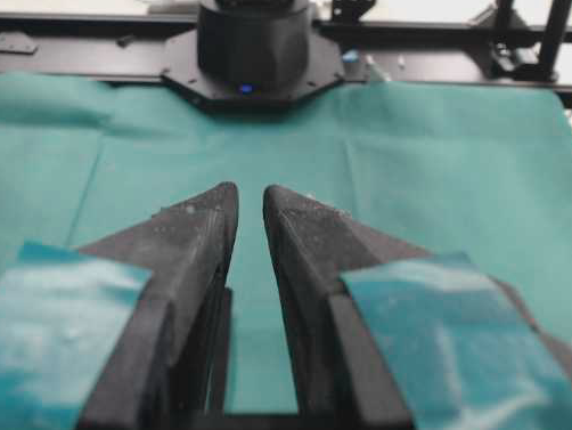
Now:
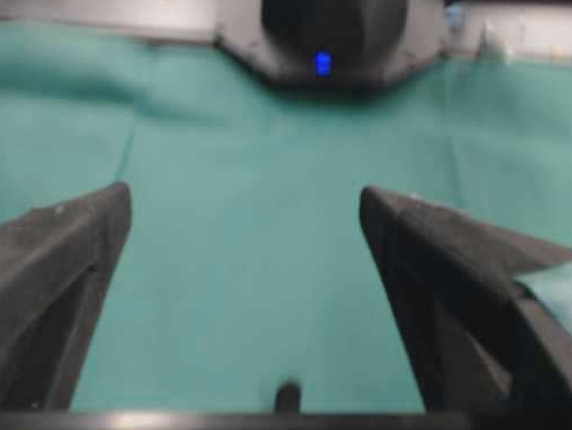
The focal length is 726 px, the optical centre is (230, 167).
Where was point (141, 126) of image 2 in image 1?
[107, 143]
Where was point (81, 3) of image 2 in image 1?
[53, 61]
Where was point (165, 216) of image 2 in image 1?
[128, 202]
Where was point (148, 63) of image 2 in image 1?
[110, 99]
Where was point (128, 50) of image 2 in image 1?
[93, 90]
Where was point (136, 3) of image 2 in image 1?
[97, 59]
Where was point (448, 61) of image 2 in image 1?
[344, 89]
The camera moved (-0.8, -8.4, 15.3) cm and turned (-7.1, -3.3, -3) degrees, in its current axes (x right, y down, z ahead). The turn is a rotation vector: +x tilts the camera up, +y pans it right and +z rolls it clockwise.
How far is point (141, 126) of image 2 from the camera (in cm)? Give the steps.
In image 1: (107, 143)
Lens distortion: small
Without the rotation = (107, 143) rotated by (7.1, 3.3, 3) degrees = (152, 47)
Shift in y = 47 - 126 = -79 px
Pixels from centre = 47 - 167 = -120 px
Depth = (focal length · move down - pixels from centre · move ahead) / shift = (726 · (-8.4) - (-120) · 15.3) / (-79) = (-6098.4 - (-1836)) / (-79) = -4262.4 / (-79) = 54.0 cm
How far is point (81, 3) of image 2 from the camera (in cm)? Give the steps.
In image 1: (53, 61)
Lens distortion: small
Without the rotation = (53, 61) rotated by (7.1, 3.3, 3) degrees = (101, -39)
Shift in y = -39 - 3 = -42 px
Pixels from centre = -39 - 167 = -206 px
Depth = (focal length · move down - pixels from centre · move ahead) / shift = (726 · (-8.4) - (-206) · 15.3) / (-42) = (-6098.4 - (-3151.8)) / (-42) = -2946.6 / (-42) = 70.2 cm
